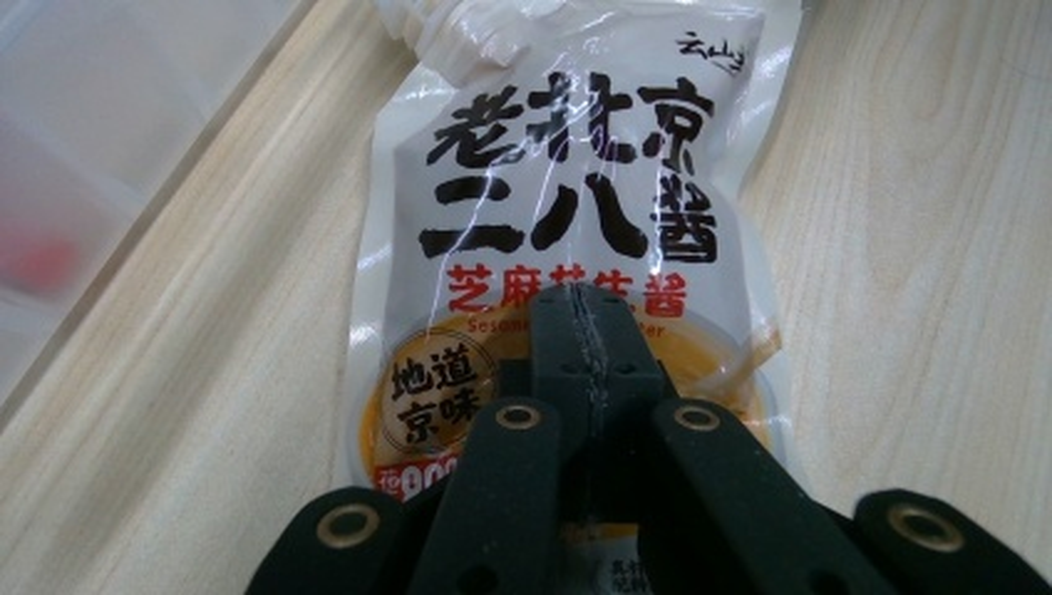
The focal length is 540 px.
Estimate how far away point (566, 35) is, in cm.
10.8
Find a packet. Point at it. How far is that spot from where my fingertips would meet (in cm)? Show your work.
Where the fingertips would meet: pixel (572, 333), depth ≈ 11.4 cm
Packet: pixel (574, 117), depth ≈ 10.1 cm
Ahead = object depth - fingertip depth = 10.1 - 11.4 = -1.3 cm
Right of the fingertips ≈ -0.1 cm
Down from the fingertips ≈ -4.1 cm
Total distance = √(ahead² + right² + down²) = √((-1.3)² + (-0.1)² + (-4.1)²) = 4.3 cm
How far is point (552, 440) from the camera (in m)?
0.061
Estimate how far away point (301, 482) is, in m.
0.104
